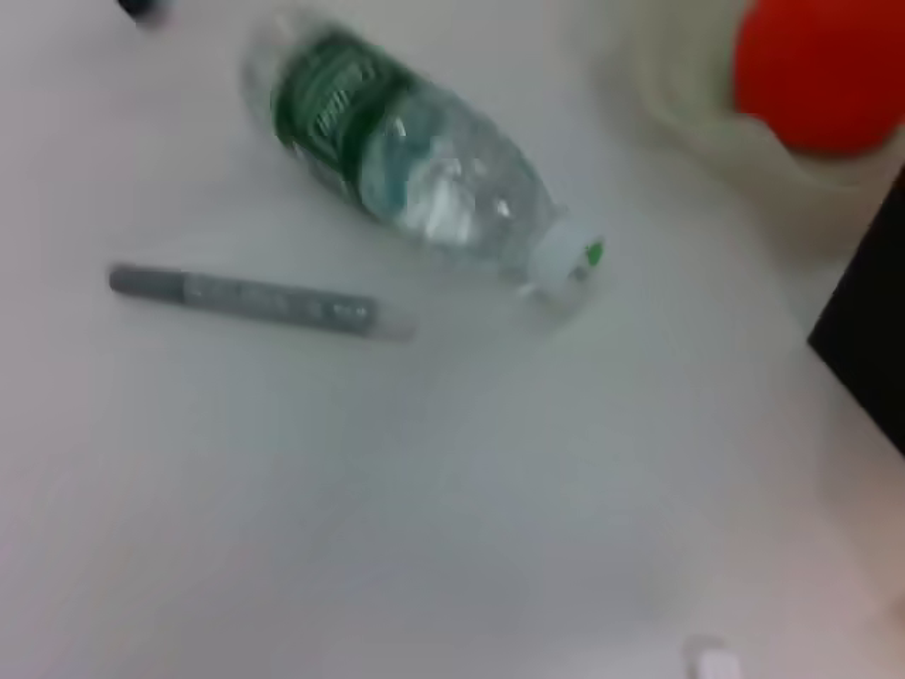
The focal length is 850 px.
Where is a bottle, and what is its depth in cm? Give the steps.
Location: (393, 142)
Opposite edges: (378, 220), (458, 100)
Apparent size = sqrt((458 - 378)^2 + (220 - 100)^2) = 144 px
Physical size ≈ 6.0 cm
Depth = focal length * physical size / apparent size = 850 * 6.0 / 144 = 35.4 cm
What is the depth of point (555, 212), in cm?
34.9
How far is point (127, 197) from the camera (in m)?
0.402
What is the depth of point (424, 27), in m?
0.464
